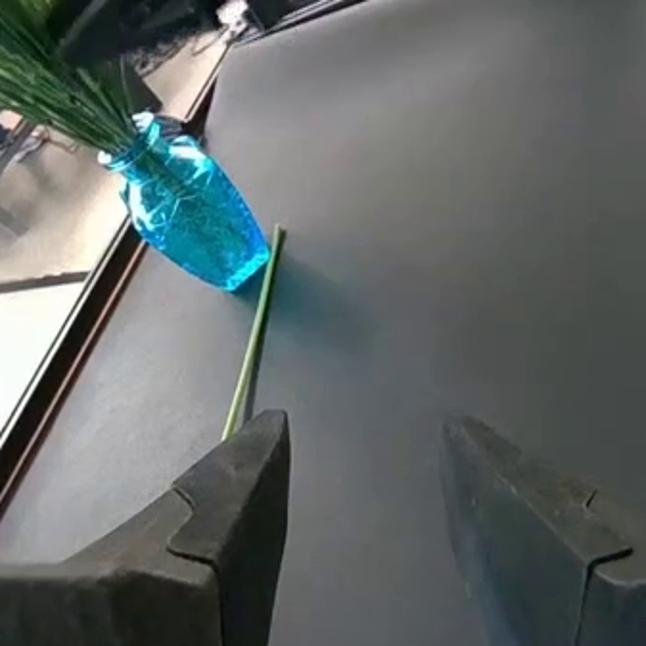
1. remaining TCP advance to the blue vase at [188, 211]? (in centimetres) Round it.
31 centimetres.
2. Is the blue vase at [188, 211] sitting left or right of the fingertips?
Left, I think.
